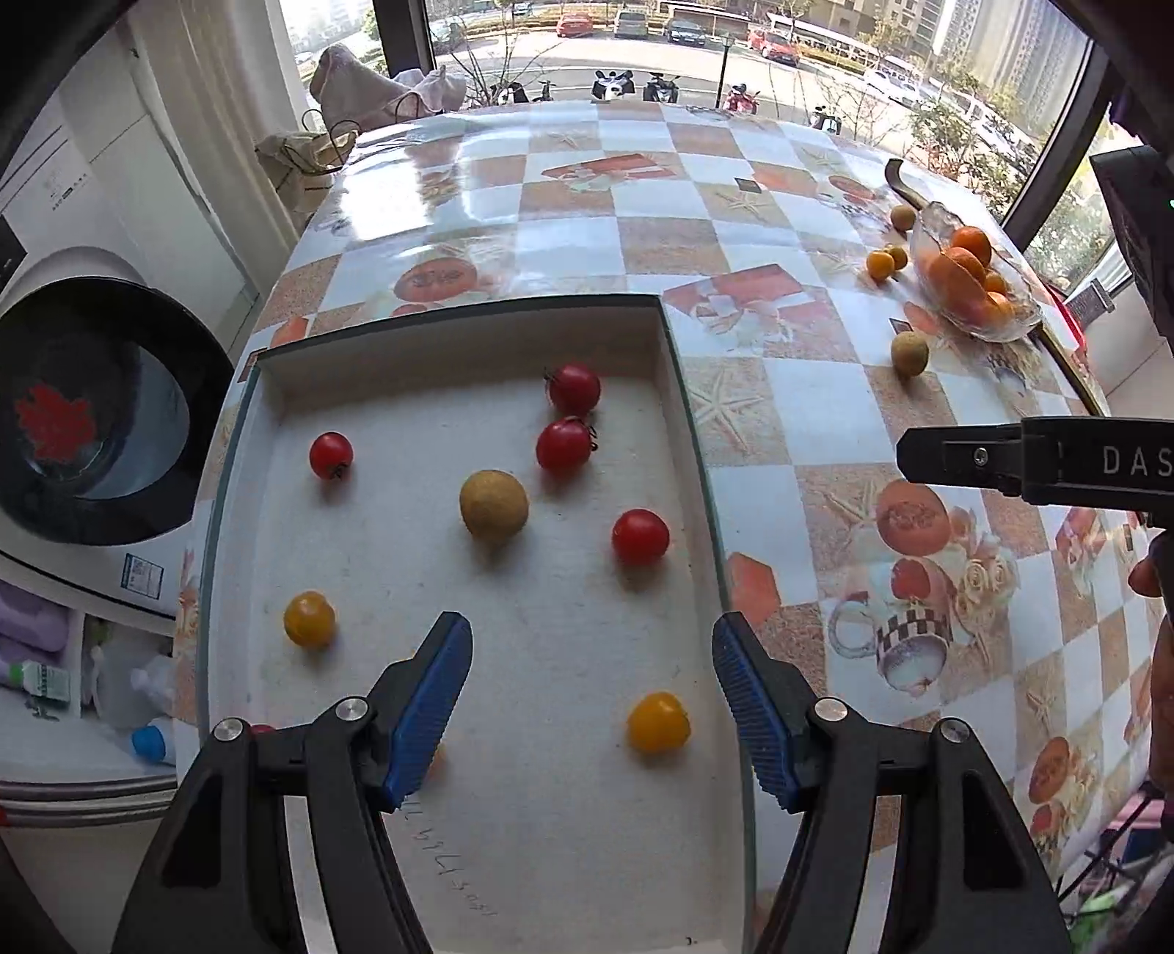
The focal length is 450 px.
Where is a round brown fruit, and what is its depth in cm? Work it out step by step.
Pixel: (493, 507)
Edge pixels: (468, 477), (516, 534)
Apparent size = √((516 - 468)² + (534 - 477)²) = 75 px
Real size ≈ 2.8 cm
Distance = focal length · real size / apparent size = 450 · 2.8 / 75 = 16.8 cm
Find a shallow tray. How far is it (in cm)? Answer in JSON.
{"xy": [469, 330], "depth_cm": 19.9}
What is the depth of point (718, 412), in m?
0.208
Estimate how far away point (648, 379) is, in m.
0.211
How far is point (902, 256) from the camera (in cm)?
24.5
